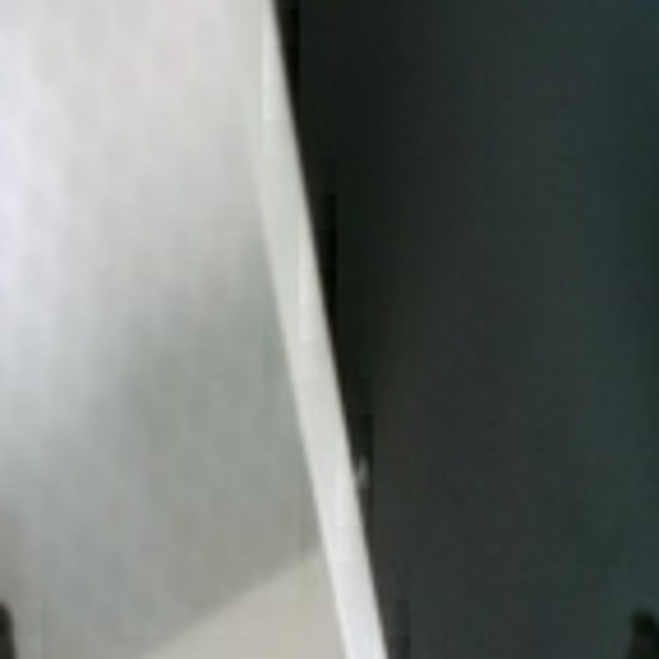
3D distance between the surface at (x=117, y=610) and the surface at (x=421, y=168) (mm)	71
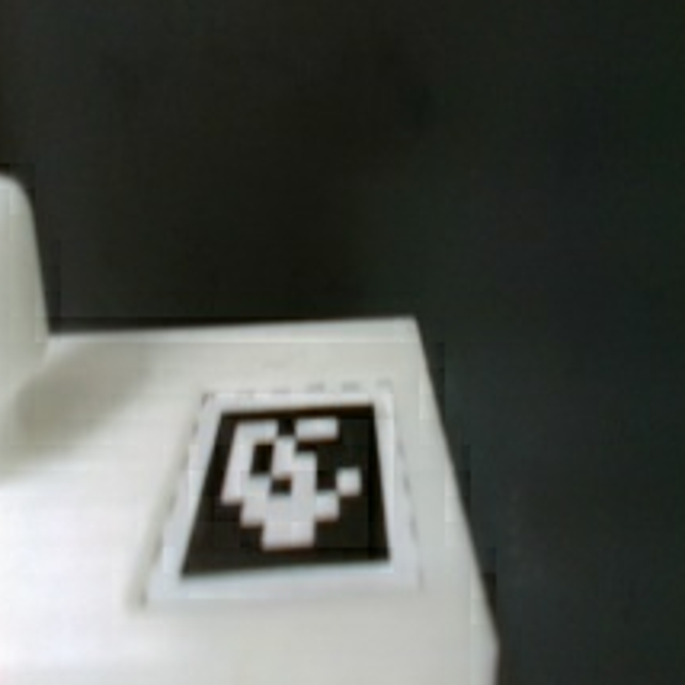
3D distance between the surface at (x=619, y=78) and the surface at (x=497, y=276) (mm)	37
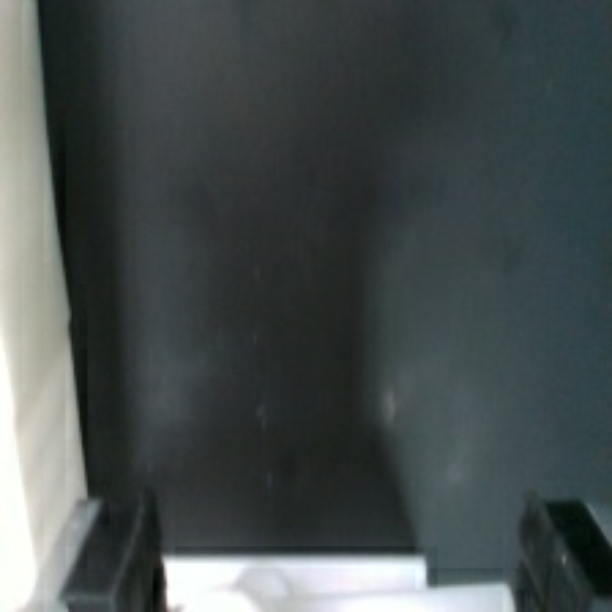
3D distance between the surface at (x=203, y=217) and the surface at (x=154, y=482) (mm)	55
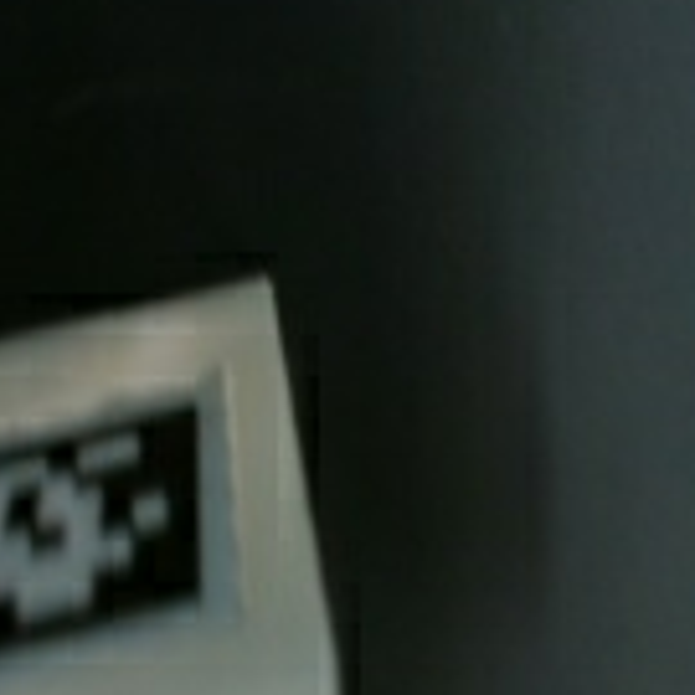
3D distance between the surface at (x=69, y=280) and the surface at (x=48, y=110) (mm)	10
